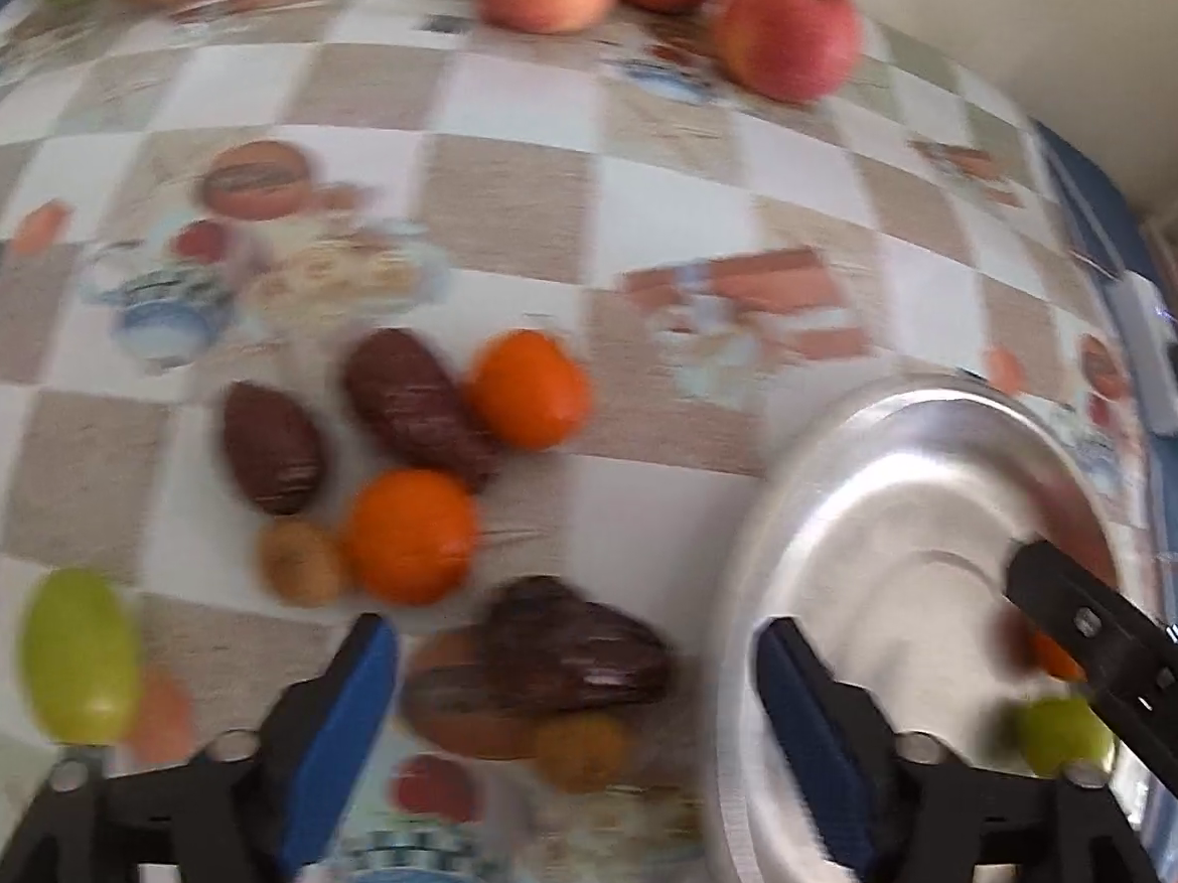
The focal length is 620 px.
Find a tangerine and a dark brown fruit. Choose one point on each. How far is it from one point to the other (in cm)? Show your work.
Tangerine: pixel (411, 523), depth ≈ 14.4 cm
Dark brown fruit: pixel (271, 441), depth ≈ 14.2 cm
Offset across the image ≈ 4.2 cm
Depth offset = 14.4 − 14.2 = 0.2 cm
Straight-line distance = √(offset across the image² + depth offset²) = √(4.2² + 0.2²) = 4.2 cm
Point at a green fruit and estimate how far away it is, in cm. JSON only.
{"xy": [76, 645], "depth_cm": 11.3}
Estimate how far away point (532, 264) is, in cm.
20.1
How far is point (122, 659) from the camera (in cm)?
12.5
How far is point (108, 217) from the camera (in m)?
0.175
